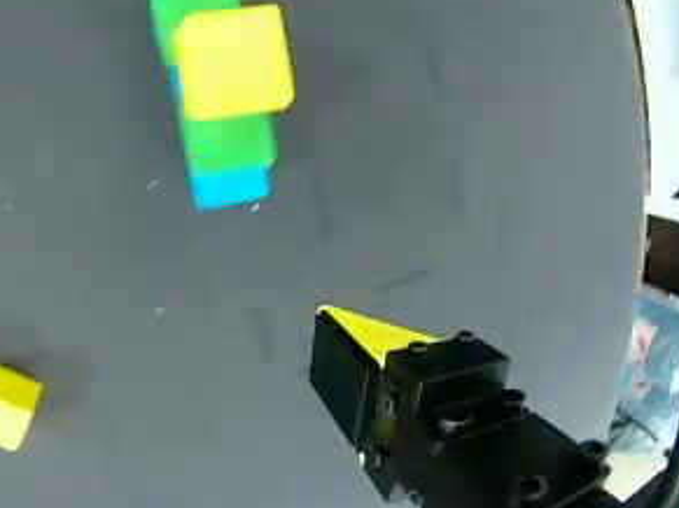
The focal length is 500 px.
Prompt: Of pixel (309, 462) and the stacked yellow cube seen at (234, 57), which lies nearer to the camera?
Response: The stacked yellow cube seen at (234, 57).

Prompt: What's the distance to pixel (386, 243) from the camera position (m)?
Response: Approx. 0.270 m.

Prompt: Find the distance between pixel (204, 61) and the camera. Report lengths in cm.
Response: Approx. 12.7 cm.

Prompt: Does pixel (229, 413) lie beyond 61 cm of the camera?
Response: No.

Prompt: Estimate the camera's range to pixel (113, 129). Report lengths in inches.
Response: Approx. 7.9 in.

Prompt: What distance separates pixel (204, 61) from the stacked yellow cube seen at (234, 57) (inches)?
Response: Approx. 0.4 in.

